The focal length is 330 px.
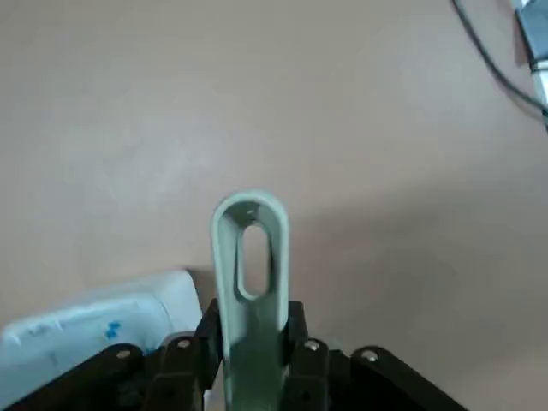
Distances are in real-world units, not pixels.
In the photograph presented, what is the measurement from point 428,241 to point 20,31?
1.766ft

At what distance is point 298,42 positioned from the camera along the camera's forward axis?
384 millimetres

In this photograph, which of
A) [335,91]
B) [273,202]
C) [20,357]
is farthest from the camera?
[335,91]

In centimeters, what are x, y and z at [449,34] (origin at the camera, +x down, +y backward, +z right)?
(-20.5, -38.4, 20.4)

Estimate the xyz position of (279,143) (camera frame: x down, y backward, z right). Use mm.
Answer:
(-79, -392, 5)

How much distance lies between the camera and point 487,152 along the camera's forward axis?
39.4 centimetres

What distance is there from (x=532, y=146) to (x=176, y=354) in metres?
0.462

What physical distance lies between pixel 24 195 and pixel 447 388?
57.2cm

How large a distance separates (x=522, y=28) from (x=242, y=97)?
1.088ft

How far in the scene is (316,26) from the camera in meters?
0.383

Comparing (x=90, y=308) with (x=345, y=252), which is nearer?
(x=90, y=308)

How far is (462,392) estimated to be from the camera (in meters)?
0.416

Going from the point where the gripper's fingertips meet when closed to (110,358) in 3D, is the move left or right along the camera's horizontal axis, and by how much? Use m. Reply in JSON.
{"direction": "left", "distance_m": 0.042}

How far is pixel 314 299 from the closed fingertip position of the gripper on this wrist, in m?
0.263

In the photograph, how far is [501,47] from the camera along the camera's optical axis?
0.385 m

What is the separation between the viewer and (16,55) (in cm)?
38.3

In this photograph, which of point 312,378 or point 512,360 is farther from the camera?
point 512,360

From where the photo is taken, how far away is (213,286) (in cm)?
40.3

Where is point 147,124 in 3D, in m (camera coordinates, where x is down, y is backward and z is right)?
(-0.101, -0.390, -0.150)

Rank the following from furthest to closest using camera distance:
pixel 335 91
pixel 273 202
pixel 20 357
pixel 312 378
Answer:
pixel 335 91, pixel 20 357, pixel 273 202, pixel 312 378

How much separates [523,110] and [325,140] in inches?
9.37

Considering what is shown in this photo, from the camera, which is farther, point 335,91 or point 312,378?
point 335,91

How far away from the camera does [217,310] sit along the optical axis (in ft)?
0.445

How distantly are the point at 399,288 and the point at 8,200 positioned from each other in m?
0.483

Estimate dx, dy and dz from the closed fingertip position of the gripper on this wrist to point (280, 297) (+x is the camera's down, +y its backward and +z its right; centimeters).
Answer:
(-1.2, 1.1, 1.0)

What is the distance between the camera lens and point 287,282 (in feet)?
0.481

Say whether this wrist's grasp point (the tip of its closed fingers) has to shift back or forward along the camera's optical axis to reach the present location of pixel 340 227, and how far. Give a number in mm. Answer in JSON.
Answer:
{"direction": "forward", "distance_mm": 244}
